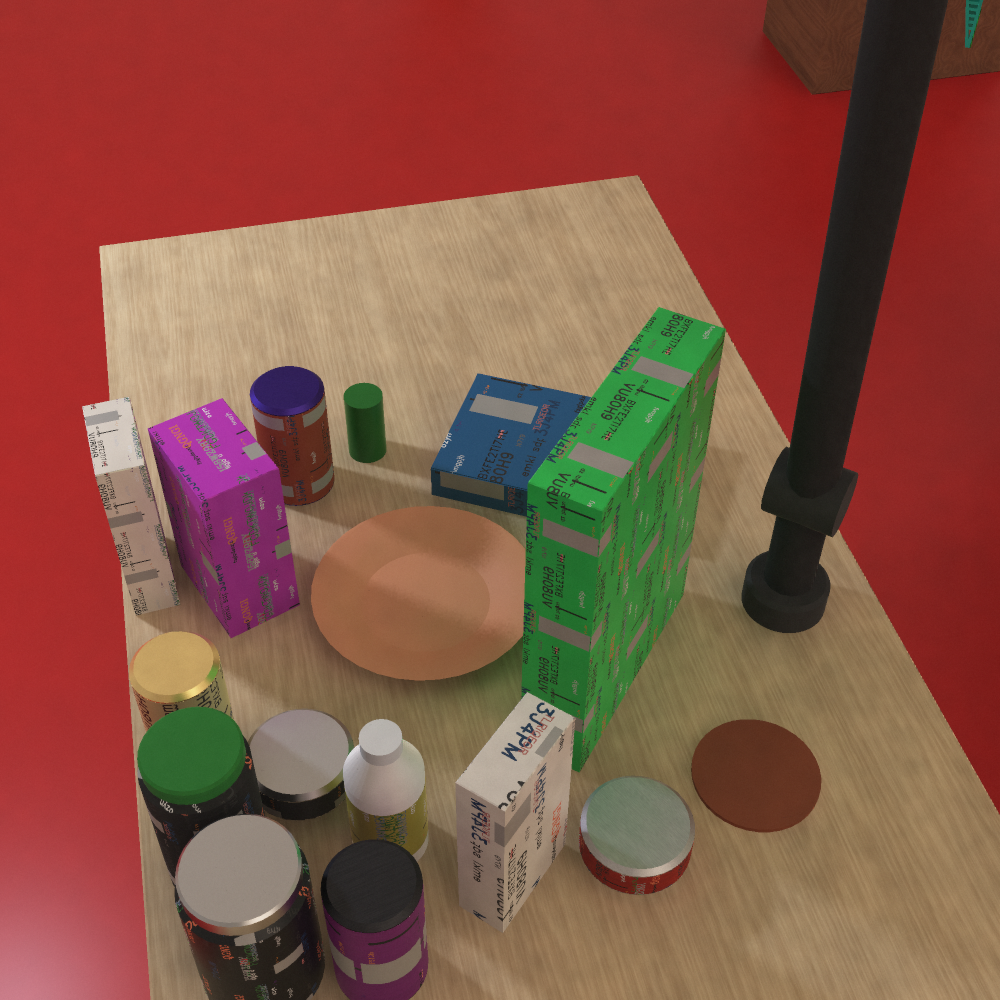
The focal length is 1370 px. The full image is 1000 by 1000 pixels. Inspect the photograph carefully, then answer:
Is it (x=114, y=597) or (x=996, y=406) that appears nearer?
(x=114, y=597)

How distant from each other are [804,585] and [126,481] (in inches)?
22.23

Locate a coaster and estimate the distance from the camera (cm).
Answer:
(756, 775), 107.6 cm

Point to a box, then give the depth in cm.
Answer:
(513, 810), 88.2 cm

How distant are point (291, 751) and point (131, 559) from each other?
224 mm

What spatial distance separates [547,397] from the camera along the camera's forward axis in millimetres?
1337

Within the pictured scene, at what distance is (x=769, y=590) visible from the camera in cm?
116.8

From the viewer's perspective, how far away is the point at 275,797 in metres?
1.027

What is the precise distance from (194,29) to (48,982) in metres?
2.429

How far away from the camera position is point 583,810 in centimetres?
102.1

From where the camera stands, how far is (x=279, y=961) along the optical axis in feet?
2.884

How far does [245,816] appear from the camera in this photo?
0.888 metres

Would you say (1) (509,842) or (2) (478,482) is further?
(2) (478,482)

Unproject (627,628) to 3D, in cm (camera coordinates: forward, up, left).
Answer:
(105.1, -9.9, -9.8)

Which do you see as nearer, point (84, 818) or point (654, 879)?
point (654, 879)

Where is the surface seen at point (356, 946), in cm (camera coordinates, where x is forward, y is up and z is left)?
(87.7, -28.7, 9.2)

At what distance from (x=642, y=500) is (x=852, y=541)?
132.0 centimetres

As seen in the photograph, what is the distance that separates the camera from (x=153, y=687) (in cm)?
98.6

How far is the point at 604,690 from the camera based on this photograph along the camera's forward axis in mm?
1056
